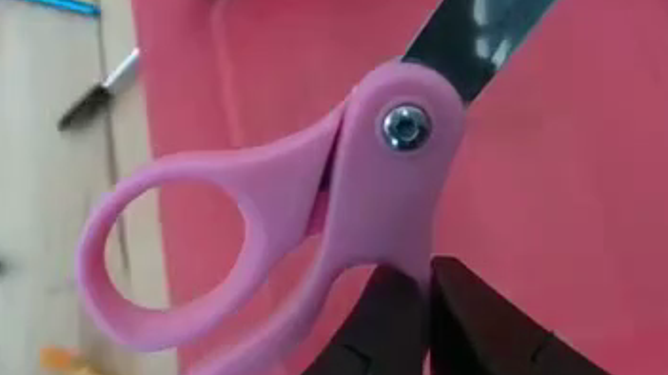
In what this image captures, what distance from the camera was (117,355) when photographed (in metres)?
0.23

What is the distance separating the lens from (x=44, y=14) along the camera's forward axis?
26.9cm

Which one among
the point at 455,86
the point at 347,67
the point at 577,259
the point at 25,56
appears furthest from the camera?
the point at 25,56

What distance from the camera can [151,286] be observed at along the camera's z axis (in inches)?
9.29

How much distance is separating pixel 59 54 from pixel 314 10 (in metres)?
0.11

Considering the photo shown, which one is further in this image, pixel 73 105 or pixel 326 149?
pixel 73 105

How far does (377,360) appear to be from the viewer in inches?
2.72

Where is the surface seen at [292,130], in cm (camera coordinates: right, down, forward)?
(-1.6, -2.2, 24.1)

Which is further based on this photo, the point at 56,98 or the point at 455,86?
the point at 56,98

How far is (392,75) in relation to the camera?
0.293ft

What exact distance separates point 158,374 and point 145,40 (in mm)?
119

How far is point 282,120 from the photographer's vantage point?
0.795 feet

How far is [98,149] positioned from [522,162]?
166 mm

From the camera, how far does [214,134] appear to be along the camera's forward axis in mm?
239

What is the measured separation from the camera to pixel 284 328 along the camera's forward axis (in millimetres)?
109

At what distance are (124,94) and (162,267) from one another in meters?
0.07

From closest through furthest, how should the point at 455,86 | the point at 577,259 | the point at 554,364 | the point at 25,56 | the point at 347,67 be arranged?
the point at 554,364
the point at 455,86
the point at 577,259
the point at 347,67
the point at 25,56

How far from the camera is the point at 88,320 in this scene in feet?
0.78

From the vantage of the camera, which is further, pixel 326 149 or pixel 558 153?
pixel 558 153

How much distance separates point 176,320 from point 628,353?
0.524ft

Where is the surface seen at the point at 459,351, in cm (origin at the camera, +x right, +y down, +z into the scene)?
(1.6, 2.1, 7.8)

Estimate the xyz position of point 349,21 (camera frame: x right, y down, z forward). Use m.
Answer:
(0.006, -0.067, 0.247)
